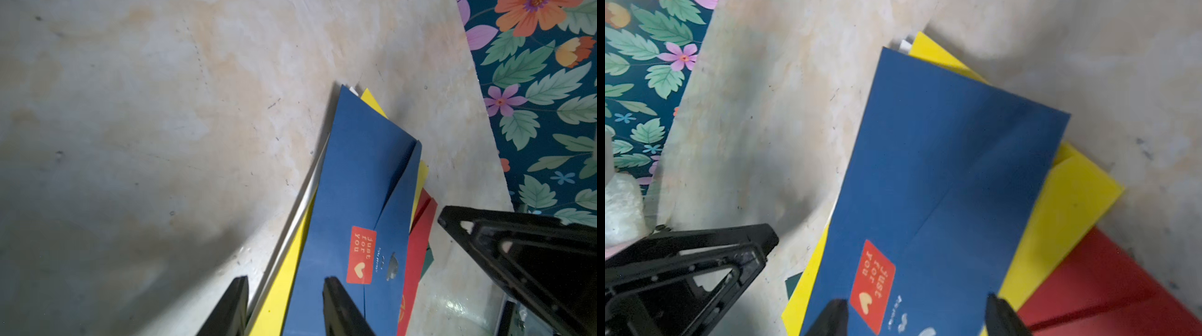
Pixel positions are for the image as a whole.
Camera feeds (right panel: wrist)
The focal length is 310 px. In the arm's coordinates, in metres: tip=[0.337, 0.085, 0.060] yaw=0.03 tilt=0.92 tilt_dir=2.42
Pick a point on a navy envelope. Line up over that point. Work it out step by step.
Navy envelope: at (939, 167)
Spot straight below the gripper: (960, 292)
Offset right in the image: about -0.009 m
Offset up in the image: about 0.044 m
Image right, in the arm's axes = (cos(yaw), sin(yaw)) = (cos(0.03), sin(0.03)) = (1.000, 0.030)
Image up, in the arm's axes = (-sin(yaw), cos(yaw)) = (-0.030, 1.000)
Move = offset right * image right + offset up * image up = -0.009 * (1.000, 0.030) + 0.044 * (-0.030, 1.000) = (-0.010, 0.044) m
New position = tip + move = (0.337, 0.085) + (-0.010, 0.044) = (0.327, 0.129) m
Distance to move = sqrt((-0.010)^2 + 0.044^2) = 0.045 m
Lined up before the move (within 0.02 m)? 0.045 >= 0.02, so no
